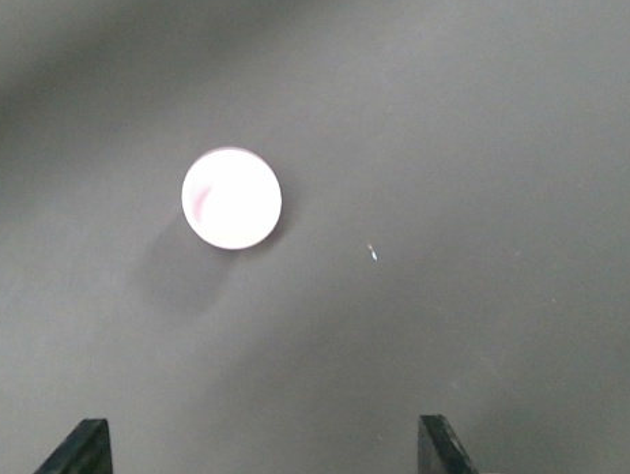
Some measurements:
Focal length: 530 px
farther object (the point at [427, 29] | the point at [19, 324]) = The point at [427, 29].
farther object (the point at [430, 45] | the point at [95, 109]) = The point at [430, 45].
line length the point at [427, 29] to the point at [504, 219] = 21.7 cm.
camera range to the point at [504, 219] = 56.6 cm.
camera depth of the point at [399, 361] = 51.9 cm.
